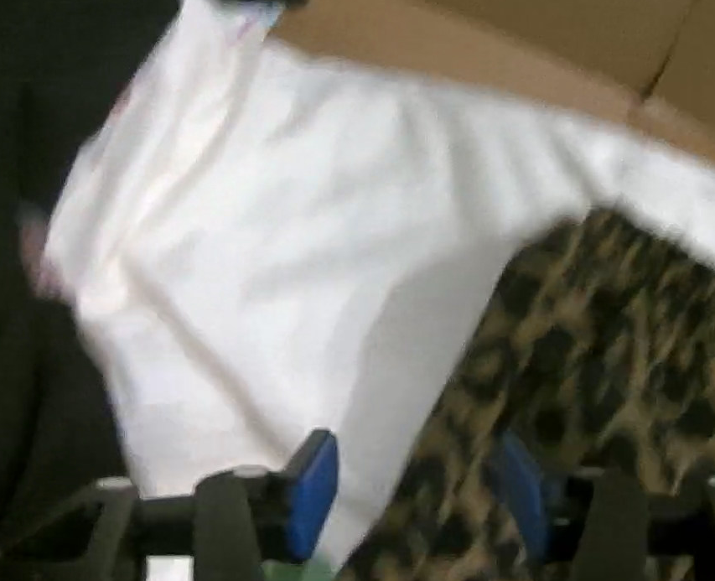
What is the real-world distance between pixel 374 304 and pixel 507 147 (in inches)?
5.23

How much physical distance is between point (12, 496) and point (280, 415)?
104mm

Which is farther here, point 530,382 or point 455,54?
point 455,54

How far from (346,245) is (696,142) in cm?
30.4

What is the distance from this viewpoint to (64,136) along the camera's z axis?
0.766 ft

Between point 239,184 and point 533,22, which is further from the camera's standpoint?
point 533,22

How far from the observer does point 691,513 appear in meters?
0.080

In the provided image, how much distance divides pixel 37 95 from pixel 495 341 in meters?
0.207

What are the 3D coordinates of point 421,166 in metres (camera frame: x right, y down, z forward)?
(0.032, -0.063, 0.313)

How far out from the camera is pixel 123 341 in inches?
9.00

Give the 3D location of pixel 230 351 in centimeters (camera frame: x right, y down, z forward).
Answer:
(-5.0, 2.4, 23.9)

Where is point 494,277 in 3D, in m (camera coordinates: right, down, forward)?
(0.062, -0.006, 0.281)

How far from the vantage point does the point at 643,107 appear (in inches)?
16.62

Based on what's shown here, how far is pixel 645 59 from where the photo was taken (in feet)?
1.348

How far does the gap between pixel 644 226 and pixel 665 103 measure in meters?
0.207

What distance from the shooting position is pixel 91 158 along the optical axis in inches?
9.88

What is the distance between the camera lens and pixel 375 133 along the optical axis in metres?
0.322

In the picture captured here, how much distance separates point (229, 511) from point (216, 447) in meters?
0.138

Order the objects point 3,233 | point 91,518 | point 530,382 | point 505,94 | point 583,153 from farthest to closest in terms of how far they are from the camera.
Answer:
point 505,94
point 583,153
point 530,382
point 3,233
point 91,518

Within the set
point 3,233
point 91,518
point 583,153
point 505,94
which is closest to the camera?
point 91,518

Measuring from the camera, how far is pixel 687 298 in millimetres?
269

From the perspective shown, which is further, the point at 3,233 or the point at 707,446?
the point at 707,446

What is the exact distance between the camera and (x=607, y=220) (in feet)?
0.928
